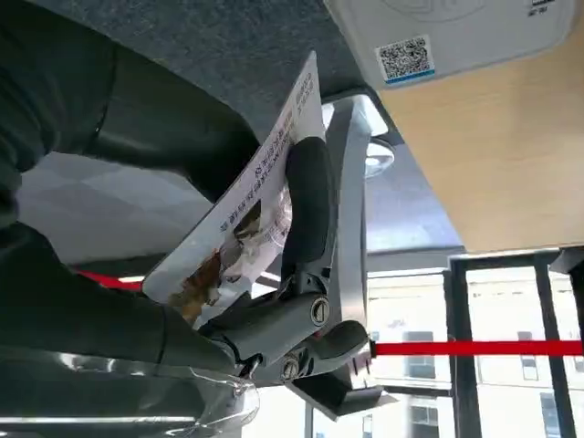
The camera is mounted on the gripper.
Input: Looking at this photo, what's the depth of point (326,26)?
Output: Maybe 112.0 cm.
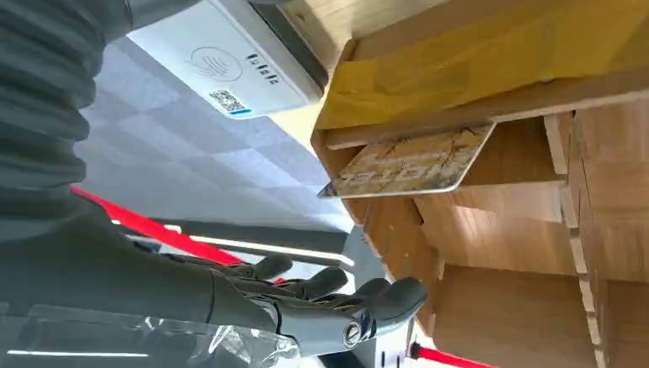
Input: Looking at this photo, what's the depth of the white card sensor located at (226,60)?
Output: Maybe 20.4 cm.
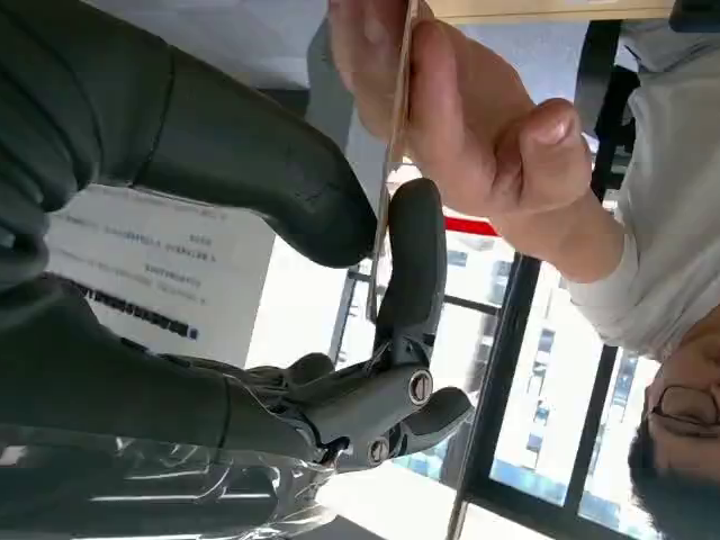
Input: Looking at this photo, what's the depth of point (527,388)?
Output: Maybe 270.1 cm.
